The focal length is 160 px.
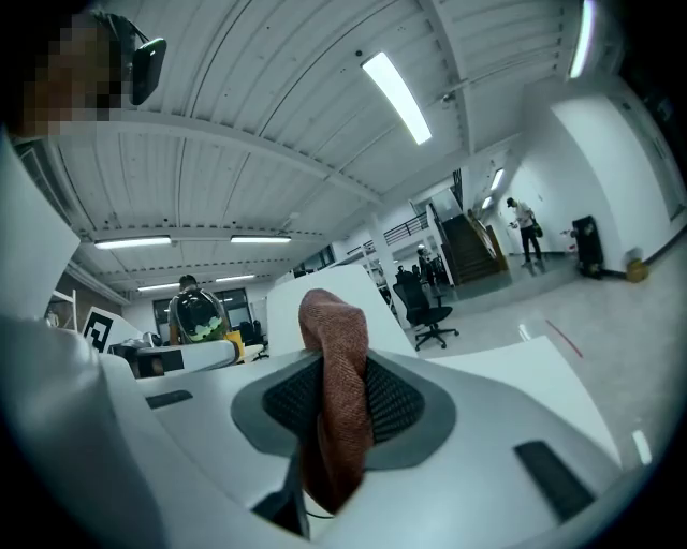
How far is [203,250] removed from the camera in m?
3.029

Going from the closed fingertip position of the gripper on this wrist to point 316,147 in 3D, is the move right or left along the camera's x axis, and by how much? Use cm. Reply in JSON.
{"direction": "left", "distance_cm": 36.5}

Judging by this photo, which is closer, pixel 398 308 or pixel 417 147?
pixel 417 147

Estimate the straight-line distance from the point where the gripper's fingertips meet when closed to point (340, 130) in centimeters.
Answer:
233.1

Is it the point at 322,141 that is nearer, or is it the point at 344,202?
the point at 322,141

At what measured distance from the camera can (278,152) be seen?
1510mm

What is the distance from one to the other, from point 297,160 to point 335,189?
1185 millimetres

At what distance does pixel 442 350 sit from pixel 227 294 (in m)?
5.804

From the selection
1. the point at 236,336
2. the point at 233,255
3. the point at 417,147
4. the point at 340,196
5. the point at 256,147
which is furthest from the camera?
the point at 233,255

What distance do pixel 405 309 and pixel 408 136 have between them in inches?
121.34

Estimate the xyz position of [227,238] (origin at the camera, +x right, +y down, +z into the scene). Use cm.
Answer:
(-227.5, -61.9, 270.7)

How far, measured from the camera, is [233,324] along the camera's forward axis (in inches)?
176.69

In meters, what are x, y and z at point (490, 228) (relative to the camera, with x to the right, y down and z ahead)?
(3.915, -1.128, 3.460)

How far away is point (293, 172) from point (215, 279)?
4.164m

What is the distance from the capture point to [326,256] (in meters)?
5.903

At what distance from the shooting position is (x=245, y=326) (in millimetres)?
3775

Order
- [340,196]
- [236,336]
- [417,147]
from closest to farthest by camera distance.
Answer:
[236,336] → [417,147] → [340,196]

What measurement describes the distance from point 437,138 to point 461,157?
0.741 m

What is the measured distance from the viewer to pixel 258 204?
8.202 ft

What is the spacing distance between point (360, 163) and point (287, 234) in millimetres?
2364

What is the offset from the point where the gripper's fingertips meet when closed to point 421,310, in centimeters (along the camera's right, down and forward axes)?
(116.2, 55.1, 218.7)

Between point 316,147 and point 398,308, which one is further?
point 398,308

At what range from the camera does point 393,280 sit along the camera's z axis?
3.408 m

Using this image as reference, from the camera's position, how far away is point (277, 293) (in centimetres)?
18.8

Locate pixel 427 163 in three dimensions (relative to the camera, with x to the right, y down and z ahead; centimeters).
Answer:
(159.1, -206.5, 259.8)

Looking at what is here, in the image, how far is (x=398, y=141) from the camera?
6.457ft

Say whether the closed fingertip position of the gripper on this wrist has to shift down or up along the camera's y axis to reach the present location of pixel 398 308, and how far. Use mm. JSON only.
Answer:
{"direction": "down", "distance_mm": 741}
